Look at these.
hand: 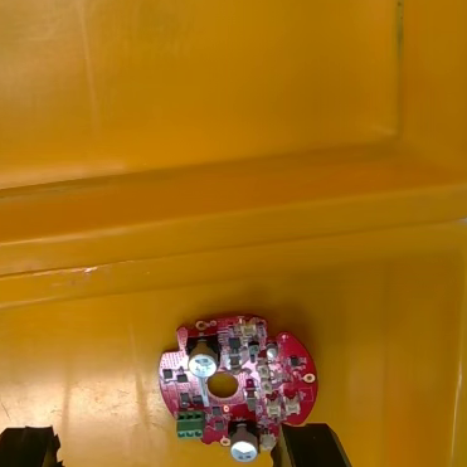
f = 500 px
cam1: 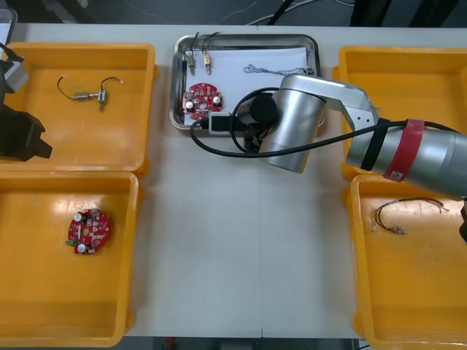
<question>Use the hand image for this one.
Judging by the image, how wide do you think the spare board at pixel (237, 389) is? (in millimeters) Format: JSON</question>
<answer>{"estimate_mm": 92}</answer>
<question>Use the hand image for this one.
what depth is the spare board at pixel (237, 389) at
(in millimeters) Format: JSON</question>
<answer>{"estimate_mm": 290}</answer>
